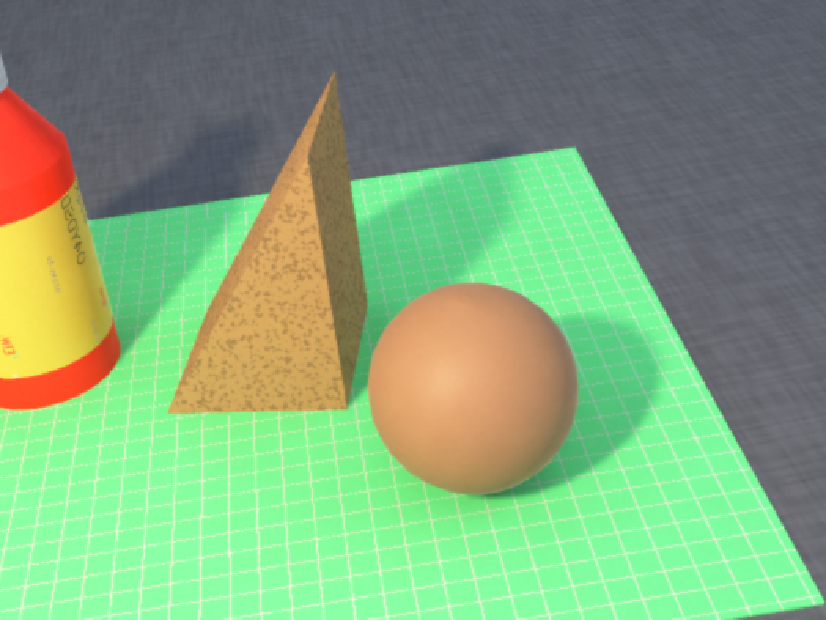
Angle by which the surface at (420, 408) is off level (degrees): 64
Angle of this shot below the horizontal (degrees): 34
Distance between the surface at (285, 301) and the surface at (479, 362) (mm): 88
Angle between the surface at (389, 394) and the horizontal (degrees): 66
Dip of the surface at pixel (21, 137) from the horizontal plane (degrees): 58
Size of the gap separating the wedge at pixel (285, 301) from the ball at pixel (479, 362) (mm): 25
